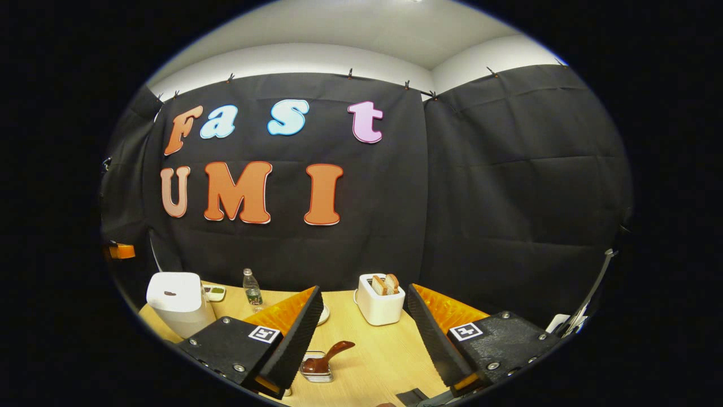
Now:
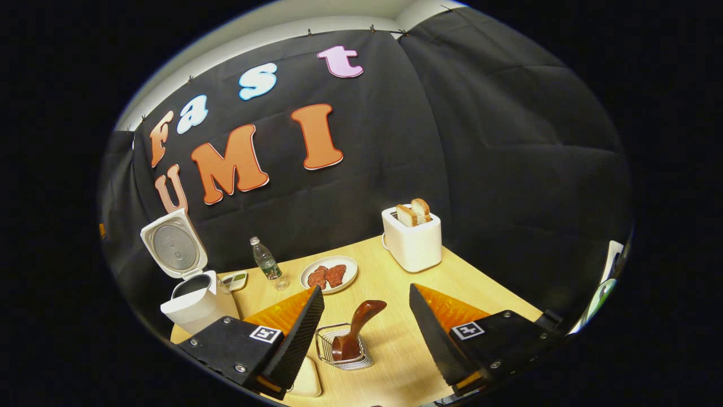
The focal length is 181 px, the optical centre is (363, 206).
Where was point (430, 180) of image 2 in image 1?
[407, 256]
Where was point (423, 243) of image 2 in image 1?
[388, 307]
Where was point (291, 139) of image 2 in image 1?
[300, 190]
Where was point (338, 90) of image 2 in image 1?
[353, 153]
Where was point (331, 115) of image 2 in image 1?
[341, 179]
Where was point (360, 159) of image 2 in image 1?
[352, 225]
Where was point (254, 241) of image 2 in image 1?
[247, 272]
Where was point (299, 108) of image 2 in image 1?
[315, 164]
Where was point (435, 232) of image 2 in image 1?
[399, 301]
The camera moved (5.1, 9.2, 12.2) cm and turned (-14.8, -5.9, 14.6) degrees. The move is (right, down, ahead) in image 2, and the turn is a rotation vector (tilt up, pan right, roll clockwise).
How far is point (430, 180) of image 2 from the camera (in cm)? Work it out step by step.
Match in image 1: (407, 256)
Lens distortion: too large to triangulate
Depth ≈ 80.8 cm
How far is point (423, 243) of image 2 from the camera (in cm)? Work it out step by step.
Match in image 1: (388, 307)
Lens distortion: too large to triangulate
Depth ≈ 43.1 cm
